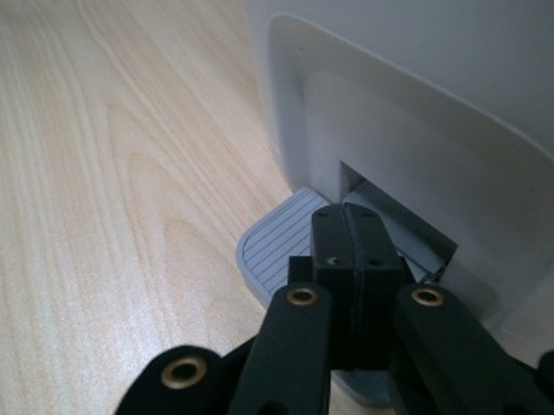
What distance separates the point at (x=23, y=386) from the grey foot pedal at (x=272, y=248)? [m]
About 0.082 m

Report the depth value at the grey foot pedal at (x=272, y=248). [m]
About 0.100 m

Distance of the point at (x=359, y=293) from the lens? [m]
About 0.074 m

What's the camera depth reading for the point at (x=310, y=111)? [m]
About 0.099 m

